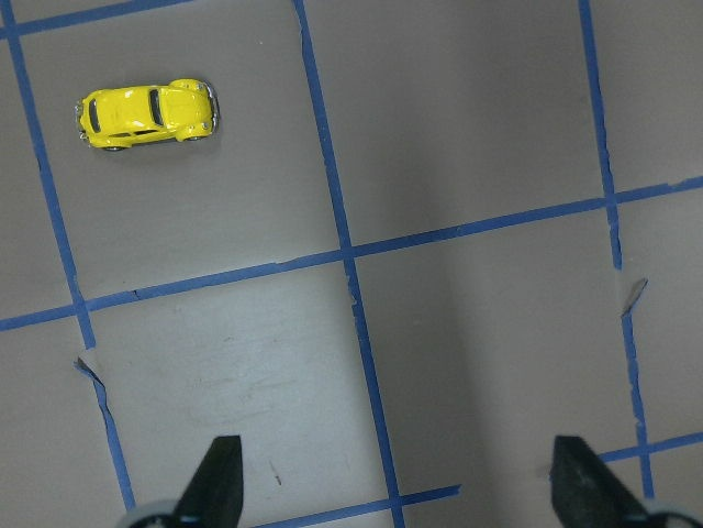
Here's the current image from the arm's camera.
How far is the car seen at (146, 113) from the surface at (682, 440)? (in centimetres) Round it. About 57 centimetres
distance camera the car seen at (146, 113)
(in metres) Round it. About 0.41 metres
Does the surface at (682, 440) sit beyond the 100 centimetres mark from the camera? Nope
